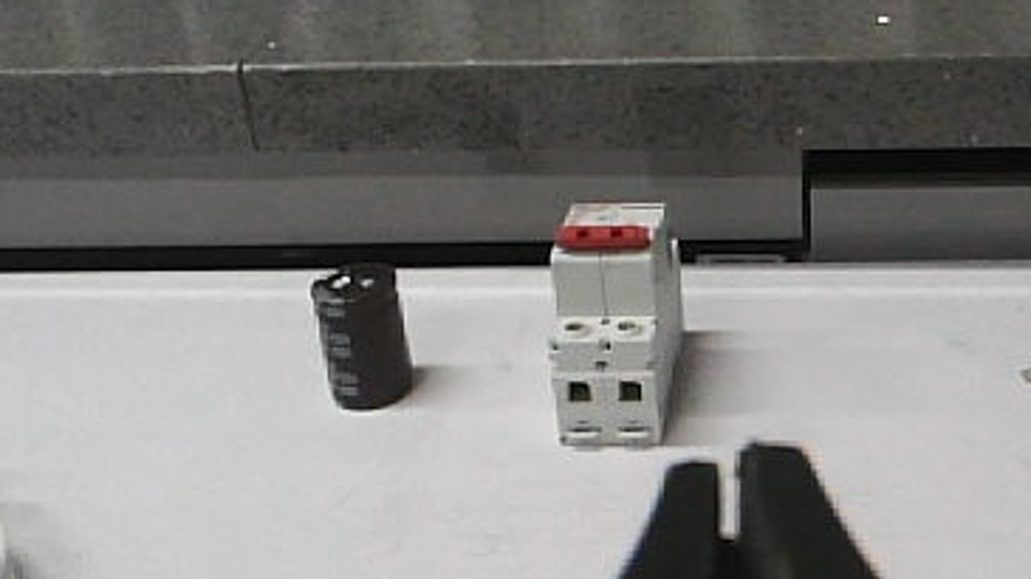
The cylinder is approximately 3 cm in width.
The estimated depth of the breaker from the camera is 47 cm.
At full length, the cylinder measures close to 5 cm.
